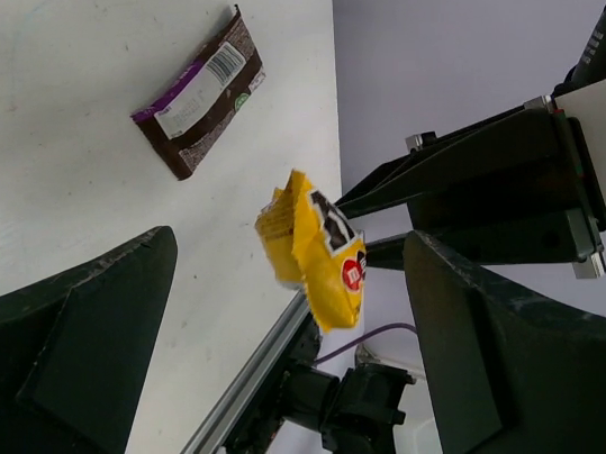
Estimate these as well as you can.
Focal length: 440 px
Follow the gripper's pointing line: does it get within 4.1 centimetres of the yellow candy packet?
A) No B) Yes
B) Yes
